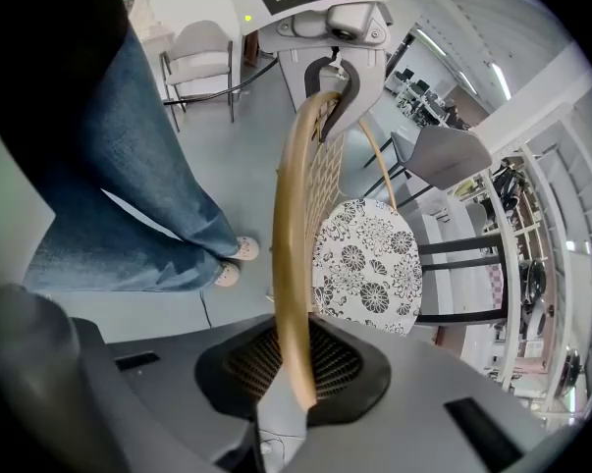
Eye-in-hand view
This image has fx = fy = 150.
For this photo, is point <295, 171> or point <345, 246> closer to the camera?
Point <295, 171> is closest.

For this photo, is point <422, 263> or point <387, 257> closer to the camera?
Point <387, 257> is closest.

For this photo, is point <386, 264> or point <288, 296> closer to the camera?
Point <288, 296> is closest.

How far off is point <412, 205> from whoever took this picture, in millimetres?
1170 millimetres from the camera.

